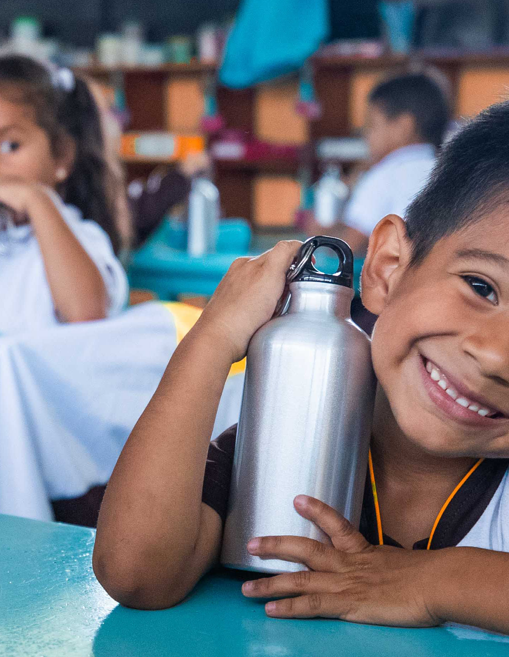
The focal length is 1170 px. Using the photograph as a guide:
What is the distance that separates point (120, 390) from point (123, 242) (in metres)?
0.72

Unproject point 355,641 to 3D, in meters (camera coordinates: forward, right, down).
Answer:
(0.64, 0.06, 0.17)

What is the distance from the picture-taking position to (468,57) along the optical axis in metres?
4.93

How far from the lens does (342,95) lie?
5.45 m

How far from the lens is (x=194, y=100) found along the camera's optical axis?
5987 millimetres

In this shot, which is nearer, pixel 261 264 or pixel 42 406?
pixel 261 264

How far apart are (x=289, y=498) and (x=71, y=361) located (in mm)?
1023

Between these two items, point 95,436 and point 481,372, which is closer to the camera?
point 481,372

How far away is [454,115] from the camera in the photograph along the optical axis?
4722mm

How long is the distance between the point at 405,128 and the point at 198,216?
2.69ft

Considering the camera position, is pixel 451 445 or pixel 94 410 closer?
pixel 451 445

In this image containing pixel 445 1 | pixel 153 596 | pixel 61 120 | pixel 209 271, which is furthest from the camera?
pixel 445 1

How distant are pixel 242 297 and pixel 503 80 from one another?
445cm

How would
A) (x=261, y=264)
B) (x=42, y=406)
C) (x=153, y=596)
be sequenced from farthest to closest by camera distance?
(x=42, y=406), (x=261, y=264), (x=153, y=596)

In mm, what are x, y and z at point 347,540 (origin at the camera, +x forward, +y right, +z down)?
(709, 57, 130)

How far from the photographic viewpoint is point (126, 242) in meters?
2.49

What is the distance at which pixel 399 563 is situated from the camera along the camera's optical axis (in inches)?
27.7

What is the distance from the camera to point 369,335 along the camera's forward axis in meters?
1.02

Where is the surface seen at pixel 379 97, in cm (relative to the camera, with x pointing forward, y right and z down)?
(379, 40, -74)

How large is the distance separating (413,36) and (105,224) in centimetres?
326

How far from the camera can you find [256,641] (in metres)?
0.63

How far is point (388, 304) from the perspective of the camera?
2.97 feet

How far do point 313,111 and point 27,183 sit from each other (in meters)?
3.43
